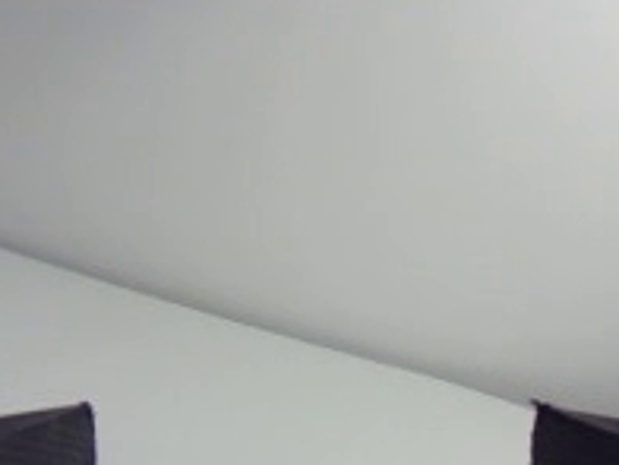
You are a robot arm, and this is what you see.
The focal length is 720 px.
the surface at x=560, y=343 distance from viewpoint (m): 0.794
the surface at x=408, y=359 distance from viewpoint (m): 0.808
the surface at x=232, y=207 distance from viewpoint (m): 0.786
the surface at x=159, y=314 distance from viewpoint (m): 0.738
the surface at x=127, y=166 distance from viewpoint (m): 0.785
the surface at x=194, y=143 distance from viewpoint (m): 0.775
